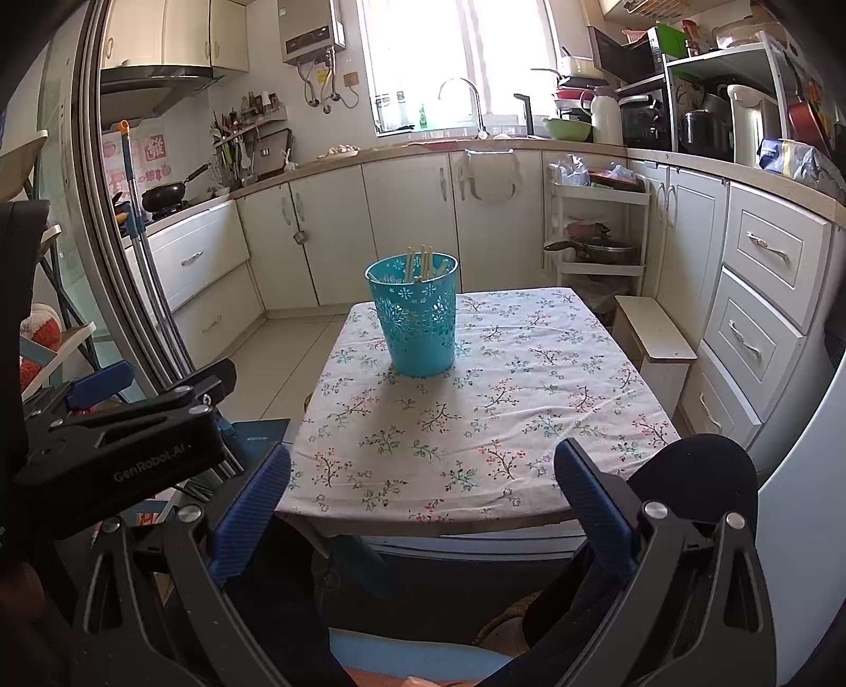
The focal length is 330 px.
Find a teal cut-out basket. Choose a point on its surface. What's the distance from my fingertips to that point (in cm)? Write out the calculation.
Where the fingertips would meet: at (426, 444), depth ≈ 12.9 cm
Teal cut-out basket: at (415, 313), depth ≈ 41.4 cm
Ahead = object depth - fingertip depth = 41.4 - 12.9 = 28.5 cm
Right of the fingertips ≈ -1.1 cm
Down from the fingertips ≈ -8.9 cm
Total distance = √(ahead² + right² + down²) = √(28.5² + (-1.1)² + (-8.9)²) = 29.9 cm
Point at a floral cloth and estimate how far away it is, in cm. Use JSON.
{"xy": [459, 444], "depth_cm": 36.1}
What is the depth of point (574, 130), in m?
1.041
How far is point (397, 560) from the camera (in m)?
0.632
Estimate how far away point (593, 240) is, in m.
1.029
